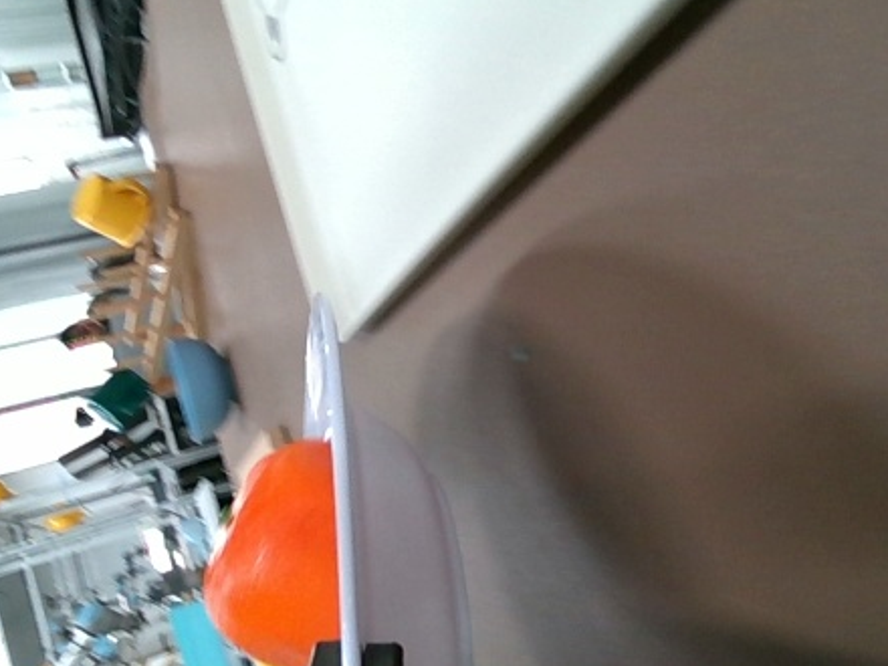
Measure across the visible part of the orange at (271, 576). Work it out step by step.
Real size ≈ 5.9 cm
Edges: (271, 455), (271, 664)
Size in the image = 664 - 455 = 209 px
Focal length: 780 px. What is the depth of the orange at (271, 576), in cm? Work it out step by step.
Distance from the camera = focal length × real size / size in the image = 780 × 5.9 / 209 = 22.0 cm
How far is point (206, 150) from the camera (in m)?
0.710
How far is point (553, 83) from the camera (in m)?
0.200
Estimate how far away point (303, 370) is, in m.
0.579
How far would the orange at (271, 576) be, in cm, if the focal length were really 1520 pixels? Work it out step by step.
Distance from the camera = focal length × real size / size in the image = 1520 × 5.9 / 209 = 42.9 cm
